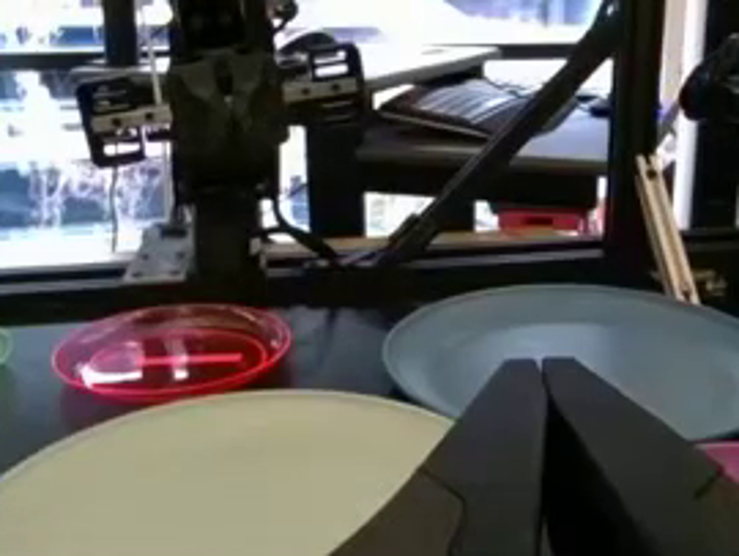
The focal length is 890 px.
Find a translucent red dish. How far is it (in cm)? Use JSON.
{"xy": [173, 351], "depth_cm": 62.0}
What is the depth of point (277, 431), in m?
0.493
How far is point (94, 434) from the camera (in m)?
0.471
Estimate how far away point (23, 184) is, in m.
3.023
